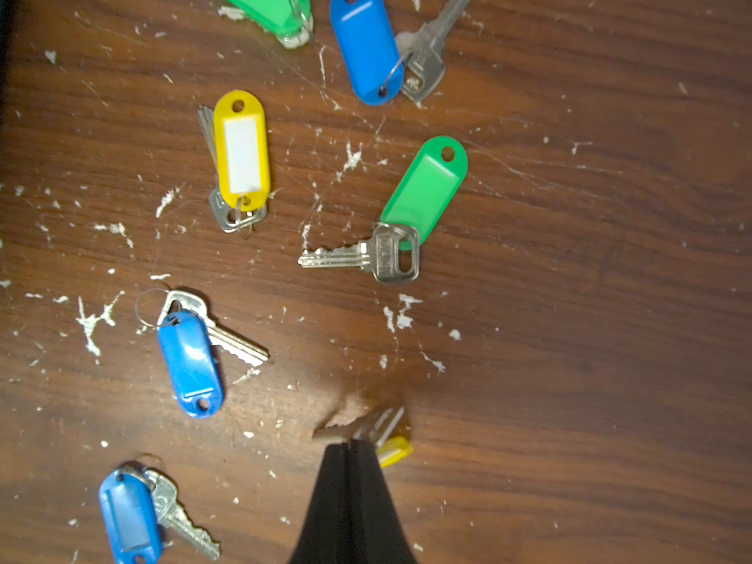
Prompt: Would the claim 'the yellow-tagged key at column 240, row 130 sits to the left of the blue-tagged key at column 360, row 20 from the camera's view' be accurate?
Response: yes

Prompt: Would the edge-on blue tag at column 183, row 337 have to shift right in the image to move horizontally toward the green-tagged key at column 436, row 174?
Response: yes

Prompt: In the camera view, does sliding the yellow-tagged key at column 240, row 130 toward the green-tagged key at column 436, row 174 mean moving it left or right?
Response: right

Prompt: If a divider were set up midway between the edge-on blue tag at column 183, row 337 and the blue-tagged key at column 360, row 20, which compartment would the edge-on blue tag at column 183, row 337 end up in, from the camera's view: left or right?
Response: left

